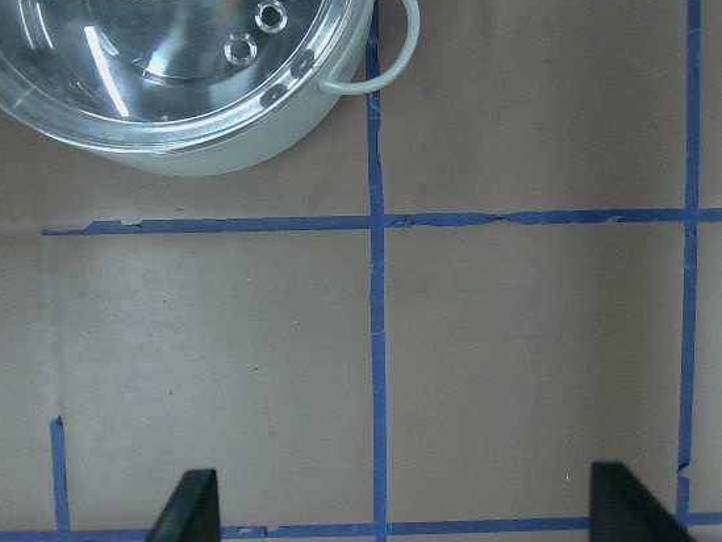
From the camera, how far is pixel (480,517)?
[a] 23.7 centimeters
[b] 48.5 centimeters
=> [b]
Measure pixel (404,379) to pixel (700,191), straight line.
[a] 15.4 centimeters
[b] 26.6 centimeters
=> [b]
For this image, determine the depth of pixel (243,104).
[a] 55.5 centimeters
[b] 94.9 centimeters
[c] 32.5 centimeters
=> [c]
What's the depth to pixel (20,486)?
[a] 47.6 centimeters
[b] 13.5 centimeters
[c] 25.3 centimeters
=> [a]
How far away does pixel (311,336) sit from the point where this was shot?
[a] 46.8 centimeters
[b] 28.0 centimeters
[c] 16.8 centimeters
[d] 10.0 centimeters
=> [a]
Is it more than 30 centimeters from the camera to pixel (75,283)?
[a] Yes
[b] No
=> [a]
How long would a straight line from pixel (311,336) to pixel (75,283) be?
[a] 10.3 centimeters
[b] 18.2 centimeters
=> [b]
